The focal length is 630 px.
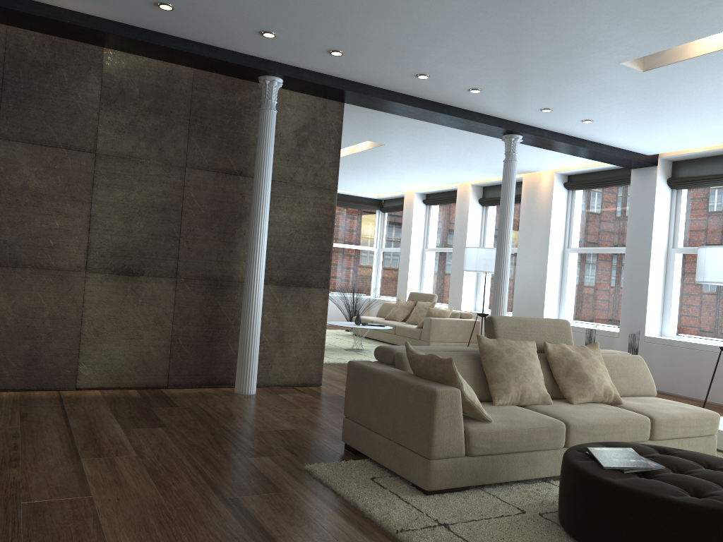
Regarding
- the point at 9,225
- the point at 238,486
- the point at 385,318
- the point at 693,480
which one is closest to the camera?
the point at 693,480

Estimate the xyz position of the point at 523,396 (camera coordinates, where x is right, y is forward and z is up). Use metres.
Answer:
(1.06, 4.09, -0.82)

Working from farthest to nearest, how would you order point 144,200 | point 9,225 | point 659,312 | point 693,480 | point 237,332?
point 659,312 → point 237,332 → point 144,200 → point 9,225 → point 693,480

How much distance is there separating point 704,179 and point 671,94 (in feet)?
8.75

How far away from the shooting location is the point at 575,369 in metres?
4.42

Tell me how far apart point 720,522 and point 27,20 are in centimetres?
543

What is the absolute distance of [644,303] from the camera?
8165mm

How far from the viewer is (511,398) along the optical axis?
4.05m

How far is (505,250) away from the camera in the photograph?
7.11 metres

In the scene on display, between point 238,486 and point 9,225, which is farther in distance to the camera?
point 9,225

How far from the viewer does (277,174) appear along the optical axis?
607 centimetres

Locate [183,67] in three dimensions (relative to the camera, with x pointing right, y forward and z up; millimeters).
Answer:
(-1597, 5607, 1824)

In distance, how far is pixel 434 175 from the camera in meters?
10.8

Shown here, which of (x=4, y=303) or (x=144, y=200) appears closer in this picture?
(x=4, y=303)

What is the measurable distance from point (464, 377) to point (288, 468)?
1274mm

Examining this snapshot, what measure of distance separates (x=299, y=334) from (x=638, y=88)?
12.7 ft

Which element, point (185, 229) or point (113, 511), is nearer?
point (113, 511)

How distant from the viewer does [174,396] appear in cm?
533

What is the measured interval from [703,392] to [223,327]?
18.4ft

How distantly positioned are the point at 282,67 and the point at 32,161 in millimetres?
2235

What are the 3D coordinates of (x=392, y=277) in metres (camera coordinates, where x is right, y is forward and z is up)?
(0.72, 14.25, -0.15)

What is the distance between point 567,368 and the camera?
4435mm

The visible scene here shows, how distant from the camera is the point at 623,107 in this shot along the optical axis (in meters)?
6.11
